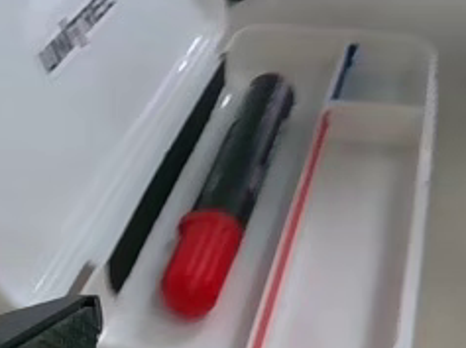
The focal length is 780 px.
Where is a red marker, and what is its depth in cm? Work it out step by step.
Position in the image: (209, 231)
Edge pixels: (205, 185), (254, 205)
Span in pixels = √((254 − 205)² + (205 − 185)²) = 53 px
Real span ≈ 1.6 cm
Depth = focal length × real span / span in pixels = 780 × 1.6 / 53 = 23.5 cm
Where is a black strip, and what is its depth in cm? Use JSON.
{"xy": [152, 201], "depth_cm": 23.3}
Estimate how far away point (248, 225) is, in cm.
23.8
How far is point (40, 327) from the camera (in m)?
0.087
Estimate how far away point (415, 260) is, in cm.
21.8
